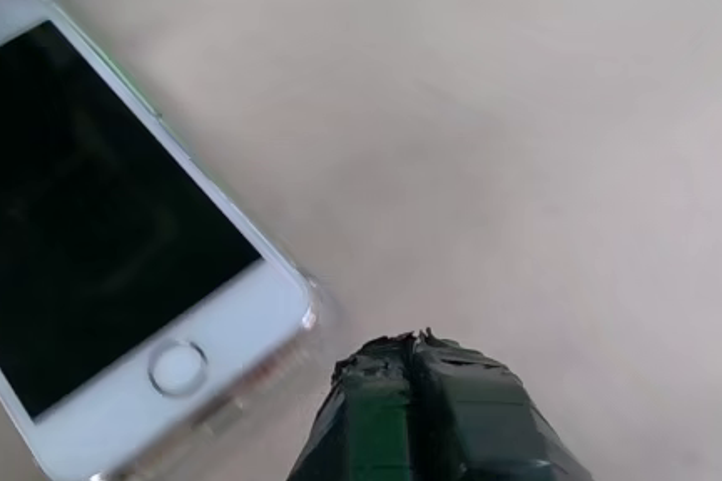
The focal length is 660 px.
Input: Which half of the picture (right or left) would you mask so that the white smartphone disappears?
Output: left
Input: Would turning the camera to the right make the white smartphone drift toward the edge of the frame?
Output: yes
